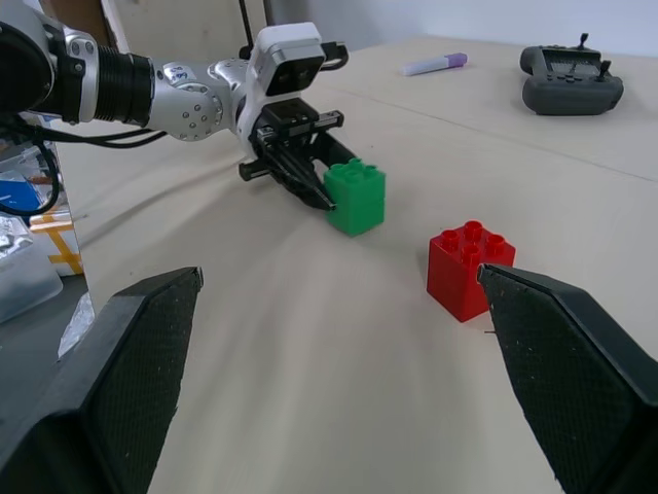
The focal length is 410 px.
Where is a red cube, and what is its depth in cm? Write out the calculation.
Position in the image: (458, 251)
Endpoints: (442, 304), (484, 229)
Apparent size = sqrt((484 - 442)^2 + (304 - 229)^2) = 86 px
Real size ≈ 4.7 cm
Depth = focal length * real size / apparent size = 410 * 4.7 / 86 = 22.4 cm
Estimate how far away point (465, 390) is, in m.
0.18
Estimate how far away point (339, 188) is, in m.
0.28
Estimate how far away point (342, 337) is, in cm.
21.8
